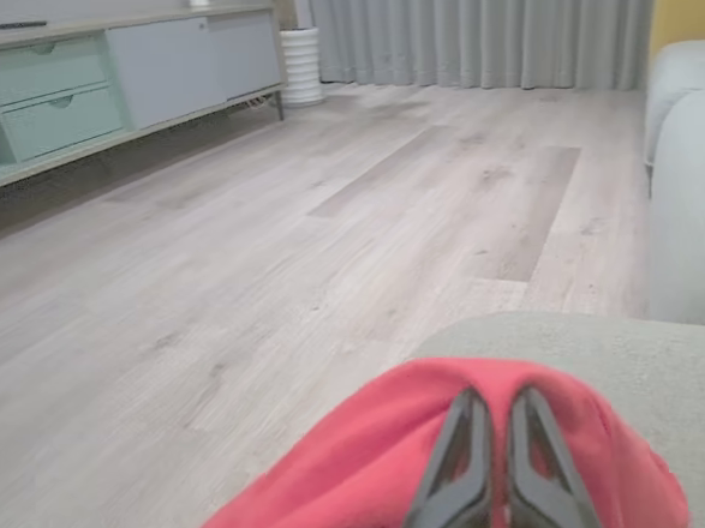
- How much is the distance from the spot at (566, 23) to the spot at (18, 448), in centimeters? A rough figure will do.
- My estimate is 346 centimeters.
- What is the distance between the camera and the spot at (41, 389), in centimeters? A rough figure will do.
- Depth: 117 centimeters.
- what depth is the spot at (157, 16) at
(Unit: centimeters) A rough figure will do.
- About 241 centimeters.
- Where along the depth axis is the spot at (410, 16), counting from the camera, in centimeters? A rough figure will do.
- Its depth is about 384 centimeters.
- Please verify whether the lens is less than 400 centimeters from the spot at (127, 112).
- yes
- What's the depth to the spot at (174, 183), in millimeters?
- About 2335 millimeters.
